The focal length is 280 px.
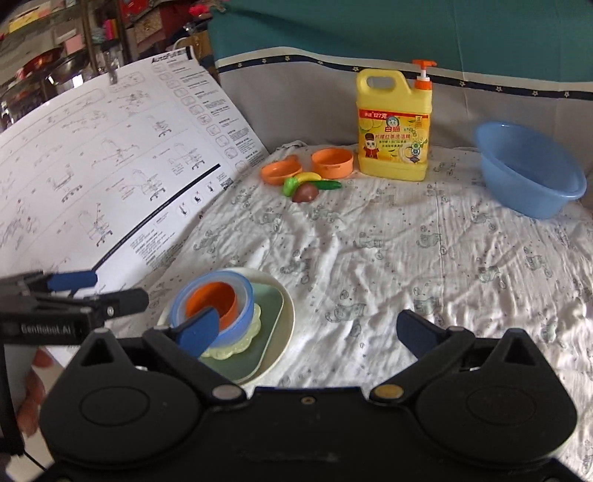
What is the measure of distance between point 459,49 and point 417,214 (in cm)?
39.8

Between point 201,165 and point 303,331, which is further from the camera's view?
point 201,165

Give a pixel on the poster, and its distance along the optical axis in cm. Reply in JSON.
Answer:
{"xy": [111, 167], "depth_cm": 46.0}

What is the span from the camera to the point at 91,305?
13.0 cm

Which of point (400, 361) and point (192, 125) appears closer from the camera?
point (400, 361)

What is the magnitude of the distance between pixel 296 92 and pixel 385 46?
277mm

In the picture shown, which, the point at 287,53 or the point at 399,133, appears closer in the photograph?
the point at 399,133

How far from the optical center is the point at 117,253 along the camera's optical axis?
1.422ft

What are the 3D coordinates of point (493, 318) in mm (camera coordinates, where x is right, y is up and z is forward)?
(236, -93, 281)

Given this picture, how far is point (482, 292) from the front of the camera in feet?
1.03

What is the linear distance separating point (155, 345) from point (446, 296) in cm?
34.0

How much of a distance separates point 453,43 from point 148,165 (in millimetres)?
726

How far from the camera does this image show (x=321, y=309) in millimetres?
336

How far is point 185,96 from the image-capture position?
63.8 centimetres

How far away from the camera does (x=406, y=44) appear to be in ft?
1.59

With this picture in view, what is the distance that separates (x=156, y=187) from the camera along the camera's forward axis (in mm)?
523

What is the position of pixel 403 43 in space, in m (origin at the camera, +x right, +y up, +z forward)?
(0.226, 0.470, 0.486)

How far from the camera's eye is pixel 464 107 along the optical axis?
1.734 feet
